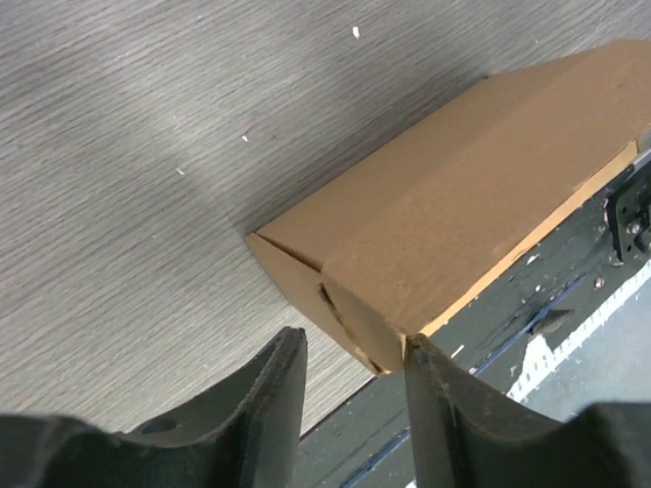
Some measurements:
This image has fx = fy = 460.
[INFO] TCP lateral offset to the box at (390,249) (mm; positive means right): +13
[INFO] depth at the box (mm): 163
